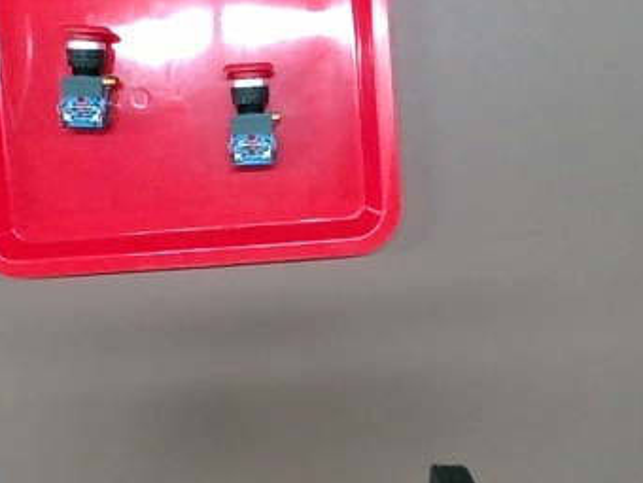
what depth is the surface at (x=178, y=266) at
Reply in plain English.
Measured from the camera, the surface at (x=178, y=266) is 22.0 inches away.
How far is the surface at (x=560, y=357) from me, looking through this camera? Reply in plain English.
Looking through the camera, the surface at (x=560, y=357) is about 24.2 inches away.
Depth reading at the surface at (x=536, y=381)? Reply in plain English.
The camera sees the surface at (x=536, y=381) at a depth of 24.3 inches.
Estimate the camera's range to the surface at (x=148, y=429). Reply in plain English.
The camera's distance to the surface at (x=148, y=429) comes out to 23.7 inches.
